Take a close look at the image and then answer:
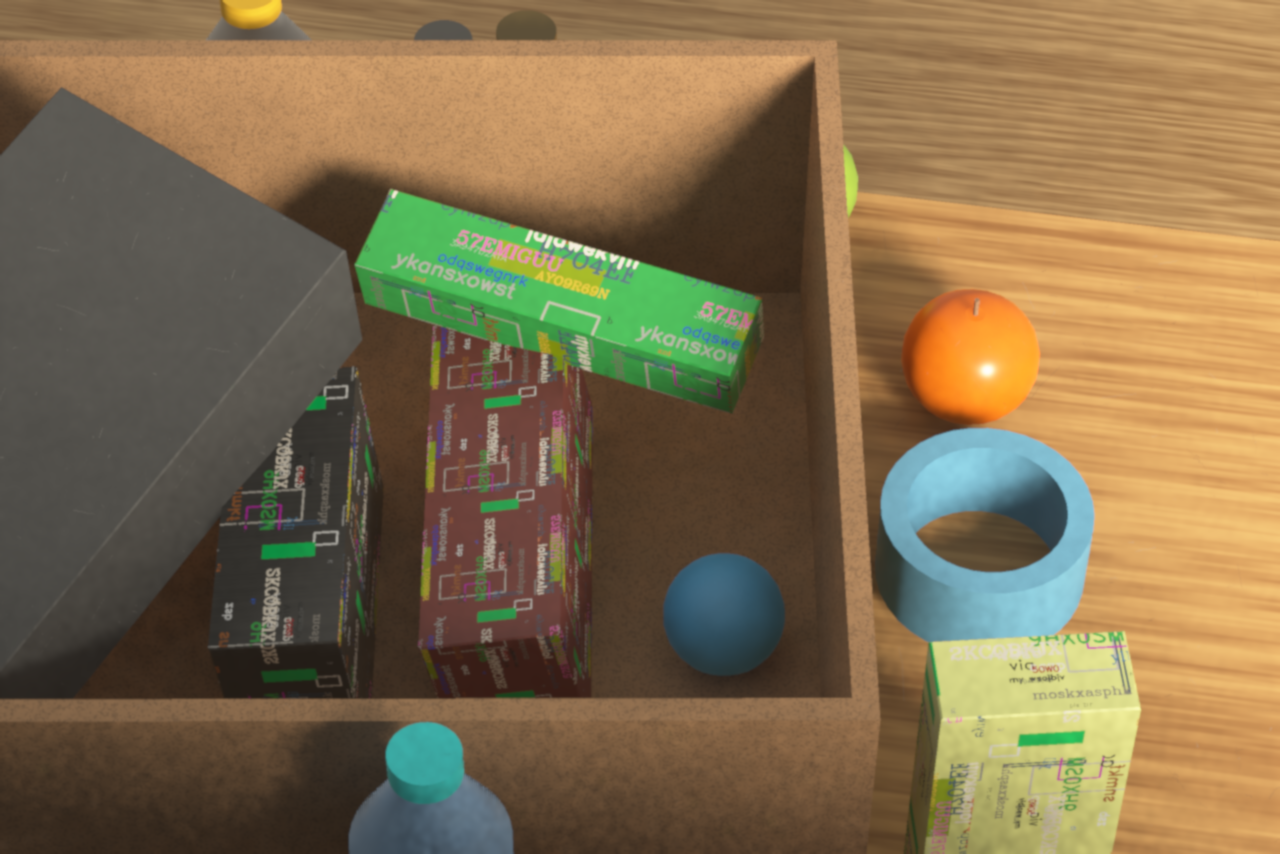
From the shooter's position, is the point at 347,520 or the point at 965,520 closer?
the point at 347,520

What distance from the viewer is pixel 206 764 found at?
1.376m

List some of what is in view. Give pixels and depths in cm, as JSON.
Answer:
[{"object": "ball", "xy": [724, 614], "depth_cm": 153.5}]

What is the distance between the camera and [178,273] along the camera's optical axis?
149.6 cm

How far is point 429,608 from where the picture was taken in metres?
1.506

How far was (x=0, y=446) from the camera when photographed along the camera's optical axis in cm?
145.6

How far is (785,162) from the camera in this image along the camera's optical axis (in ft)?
5.454

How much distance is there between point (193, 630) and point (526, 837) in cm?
25.0

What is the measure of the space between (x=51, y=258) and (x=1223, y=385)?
0.595 meters

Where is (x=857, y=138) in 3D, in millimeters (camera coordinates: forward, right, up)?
(3089, 200, 266)

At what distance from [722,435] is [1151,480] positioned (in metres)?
0.213

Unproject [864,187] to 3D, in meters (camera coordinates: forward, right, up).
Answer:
(3.048, 0.204, 0.218)

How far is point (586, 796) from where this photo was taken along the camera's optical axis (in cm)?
139.6

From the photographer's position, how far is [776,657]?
1583 millimetres

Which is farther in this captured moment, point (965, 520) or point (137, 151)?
point (965, 520)

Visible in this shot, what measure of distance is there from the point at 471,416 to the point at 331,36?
1.653 m

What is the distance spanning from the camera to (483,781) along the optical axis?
1.387m
